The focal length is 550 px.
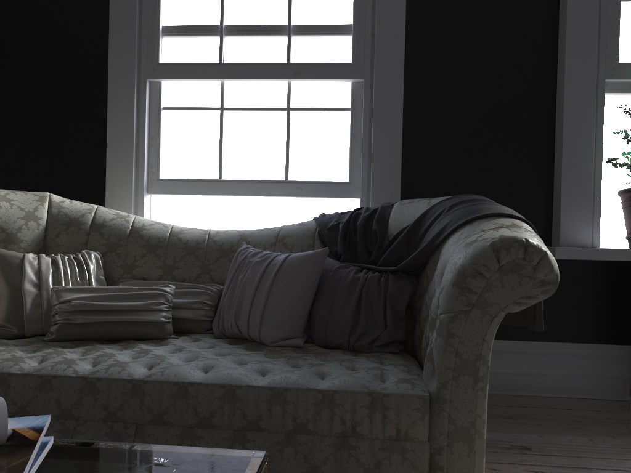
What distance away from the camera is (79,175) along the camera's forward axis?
11.8 ft

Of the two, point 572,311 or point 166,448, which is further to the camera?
point 572,311

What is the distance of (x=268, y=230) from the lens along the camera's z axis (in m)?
2.94

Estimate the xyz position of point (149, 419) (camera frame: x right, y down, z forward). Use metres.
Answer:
(-0.57, 0.59, 1.87)

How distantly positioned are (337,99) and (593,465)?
2394 millimetres

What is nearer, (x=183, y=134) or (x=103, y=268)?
(x=103, y=268)

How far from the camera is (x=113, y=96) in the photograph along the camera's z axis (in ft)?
11.3

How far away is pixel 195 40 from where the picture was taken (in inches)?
135

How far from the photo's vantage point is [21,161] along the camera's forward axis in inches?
143

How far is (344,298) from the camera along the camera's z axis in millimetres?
2373

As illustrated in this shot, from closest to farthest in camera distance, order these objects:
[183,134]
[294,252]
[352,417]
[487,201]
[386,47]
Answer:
[352,417] < [487,201] < [294,252] < [386,47] < [183,134]

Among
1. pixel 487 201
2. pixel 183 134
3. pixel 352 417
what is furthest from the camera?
pixel 183 134

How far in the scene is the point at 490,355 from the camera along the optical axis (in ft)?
5.77

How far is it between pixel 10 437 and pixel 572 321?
10.8 feet

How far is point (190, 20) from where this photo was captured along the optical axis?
11.3 feet

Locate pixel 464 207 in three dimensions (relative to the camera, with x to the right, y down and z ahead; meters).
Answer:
(0.61, -0.16, 2.23)

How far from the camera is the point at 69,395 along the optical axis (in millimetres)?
1888

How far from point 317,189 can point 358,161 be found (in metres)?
0.31

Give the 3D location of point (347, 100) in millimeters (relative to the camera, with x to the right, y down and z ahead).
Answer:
(202, -921, 3413)

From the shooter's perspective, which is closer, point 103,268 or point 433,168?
point 103,268

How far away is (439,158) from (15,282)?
7.96 ft

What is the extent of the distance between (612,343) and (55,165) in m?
3.72

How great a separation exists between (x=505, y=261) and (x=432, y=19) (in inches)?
87.4
